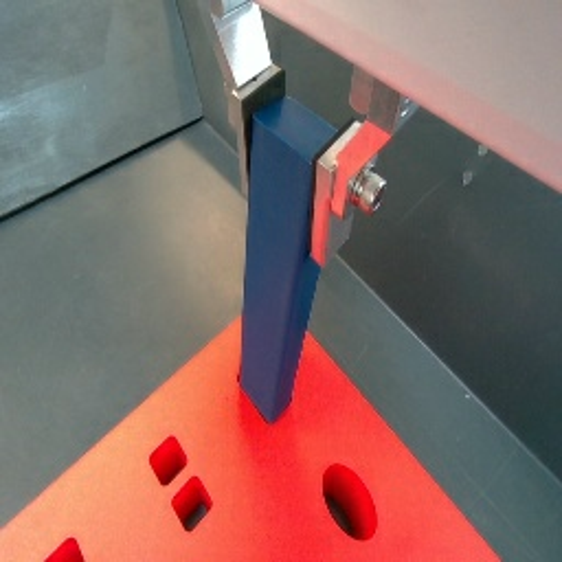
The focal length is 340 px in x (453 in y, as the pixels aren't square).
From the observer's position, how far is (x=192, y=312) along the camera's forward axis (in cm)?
31.8

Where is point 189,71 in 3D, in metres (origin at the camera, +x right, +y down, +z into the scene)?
(-0.114, -0.211, 0.457)

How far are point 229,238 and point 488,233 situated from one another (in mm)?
239

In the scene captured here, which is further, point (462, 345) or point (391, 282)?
point (391, 282)

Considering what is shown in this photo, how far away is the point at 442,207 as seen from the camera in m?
0.288

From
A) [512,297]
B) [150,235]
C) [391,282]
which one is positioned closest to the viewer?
[512,297]

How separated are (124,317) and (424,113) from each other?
11.48 inches

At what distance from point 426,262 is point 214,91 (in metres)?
0.305

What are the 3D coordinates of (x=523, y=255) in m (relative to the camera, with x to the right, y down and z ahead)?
(0.188, -0.014, 0.256)

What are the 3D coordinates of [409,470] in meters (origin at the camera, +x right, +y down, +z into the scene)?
(0.086, 0.091, 0.217)

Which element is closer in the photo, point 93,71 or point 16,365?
point 16,365

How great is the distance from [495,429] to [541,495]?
4.4 cm

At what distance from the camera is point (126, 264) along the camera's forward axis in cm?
33.8

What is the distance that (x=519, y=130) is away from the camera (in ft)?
0.198

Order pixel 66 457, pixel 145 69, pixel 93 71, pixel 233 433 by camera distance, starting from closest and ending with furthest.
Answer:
1. pixel 233 433
2. pixel 66 457
3. pixel 93 71
4. pixel 145 69

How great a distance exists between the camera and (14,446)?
0.813 ft

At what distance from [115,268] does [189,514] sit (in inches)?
7.60

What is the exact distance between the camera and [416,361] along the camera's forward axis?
0.316 meters

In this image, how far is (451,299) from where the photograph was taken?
30.1cm

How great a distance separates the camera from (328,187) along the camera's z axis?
11.5 cm

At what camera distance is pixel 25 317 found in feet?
0.983

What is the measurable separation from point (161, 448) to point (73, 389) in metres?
0.109

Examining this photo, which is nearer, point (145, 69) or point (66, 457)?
point (66, 457)
